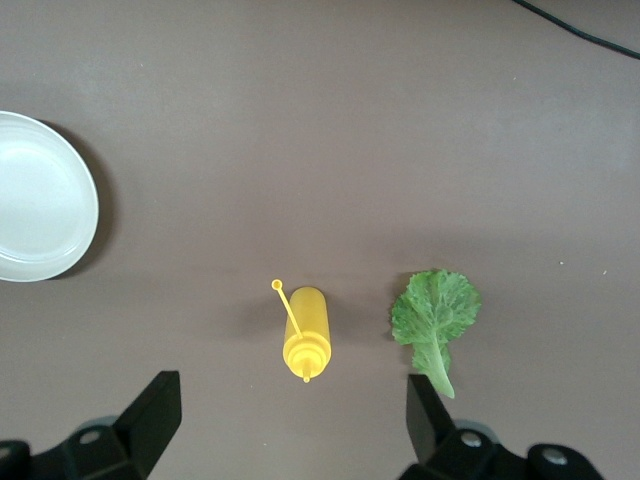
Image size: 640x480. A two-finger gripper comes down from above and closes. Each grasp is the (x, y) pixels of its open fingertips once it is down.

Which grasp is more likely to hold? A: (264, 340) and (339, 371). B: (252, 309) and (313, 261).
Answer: A

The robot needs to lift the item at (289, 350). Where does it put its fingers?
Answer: [[269, 366], [333, 316]]

